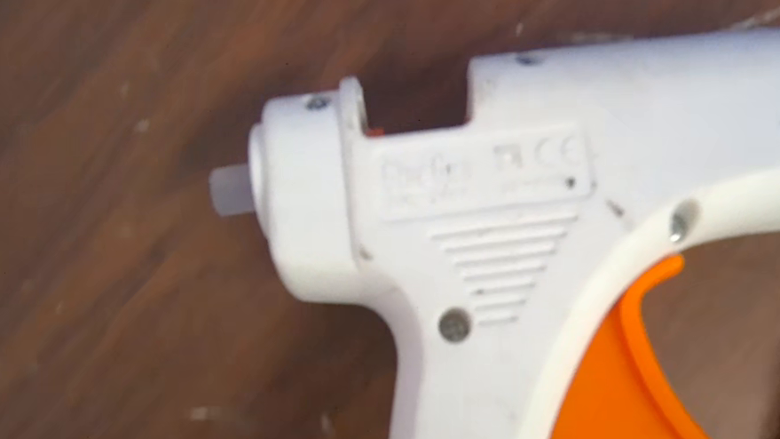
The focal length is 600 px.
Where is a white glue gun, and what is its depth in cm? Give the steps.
Position in the image: (502, 230)
Opposite edges: (266, 104), (692, 421)
Span in pixels = √((692 − 266)² + (421 − 104)²) = 531 px
True span ≈ 7.9 cm
Distance from the camera = focal length × true span ÷ span in pixels = 600 × 7.9 ÷ 531 = 8.9 cm
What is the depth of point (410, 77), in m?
0.112
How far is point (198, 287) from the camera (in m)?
0.108
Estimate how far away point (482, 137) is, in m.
0.087
